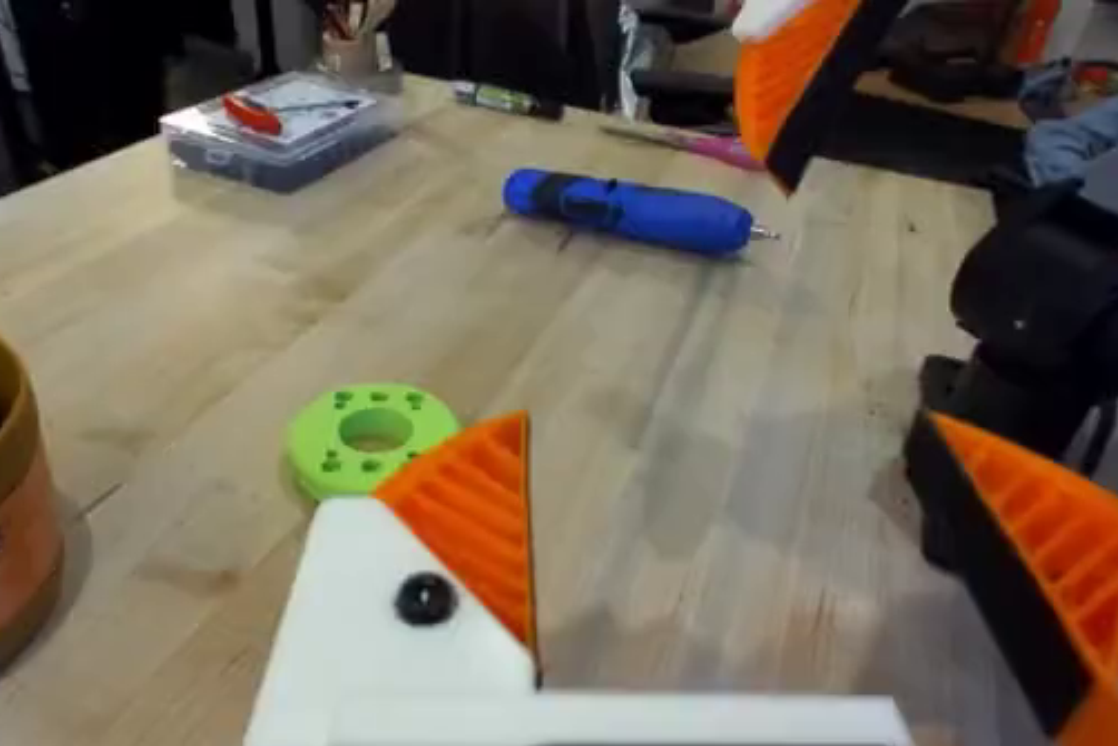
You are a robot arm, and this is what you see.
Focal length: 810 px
I'd like the real length of the blue screwdriver near 626,205, please. A rough figure will do.
8 inches.
distance from camera to the blue screwdriver near 626,205? A rough figure will do.
26 inches.
